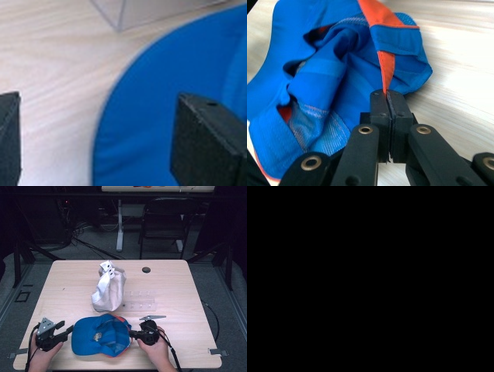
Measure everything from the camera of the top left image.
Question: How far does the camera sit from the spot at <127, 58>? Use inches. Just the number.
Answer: 8.9

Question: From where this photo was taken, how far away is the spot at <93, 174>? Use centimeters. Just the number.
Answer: 16.3

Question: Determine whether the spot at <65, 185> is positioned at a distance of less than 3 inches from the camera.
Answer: No

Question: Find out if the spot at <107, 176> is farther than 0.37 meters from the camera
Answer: No

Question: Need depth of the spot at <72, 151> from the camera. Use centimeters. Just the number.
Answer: 17.7

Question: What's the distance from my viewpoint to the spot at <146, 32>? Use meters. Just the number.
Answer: 0.244

